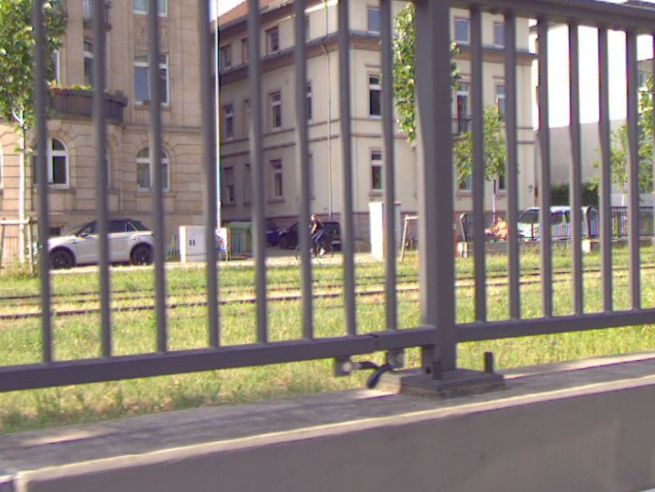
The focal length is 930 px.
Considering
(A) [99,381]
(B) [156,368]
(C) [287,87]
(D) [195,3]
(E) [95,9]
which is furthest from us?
(B) [156,368]

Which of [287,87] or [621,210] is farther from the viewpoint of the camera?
[621,210]

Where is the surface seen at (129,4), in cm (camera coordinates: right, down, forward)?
(-42, -49, 191)

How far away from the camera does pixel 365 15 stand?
229 centimetres

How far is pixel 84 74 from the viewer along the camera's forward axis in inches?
72.5

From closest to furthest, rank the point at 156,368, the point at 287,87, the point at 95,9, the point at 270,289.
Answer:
the point at 95,9 → the point at 287,87 → the point at 156,368 → the point at 270,289

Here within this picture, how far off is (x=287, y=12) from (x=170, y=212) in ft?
126

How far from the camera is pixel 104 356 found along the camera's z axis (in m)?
4.93

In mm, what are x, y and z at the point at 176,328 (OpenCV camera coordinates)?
(-1162, 596, 6986)

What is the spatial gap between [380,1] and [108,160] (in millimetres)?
36348

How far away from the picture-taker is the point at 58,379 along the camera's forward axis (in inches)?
171

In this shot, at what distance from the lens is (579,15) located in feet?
8.89

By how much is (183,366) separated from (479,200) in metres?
2.59

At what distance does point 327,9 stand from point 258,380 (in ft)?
7.32

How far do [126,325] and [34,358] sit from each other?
1.91 m

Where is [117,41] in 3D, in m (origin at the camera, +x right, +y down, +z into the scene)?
(-8.93, -8.29, 38.56)

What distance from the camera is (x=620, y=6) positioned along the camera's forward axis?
9.00 ft

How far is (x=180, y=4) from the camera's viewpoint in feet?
6.42

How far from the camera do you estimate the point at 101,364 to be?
476 centimetres

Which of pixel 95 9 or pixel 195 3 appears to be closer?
pixel 95 9

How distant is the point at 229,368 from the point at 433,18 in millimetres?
2388

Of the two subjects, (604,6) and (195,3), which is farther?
(604,6)

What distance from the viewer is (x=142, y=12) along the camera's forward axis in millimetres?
1934
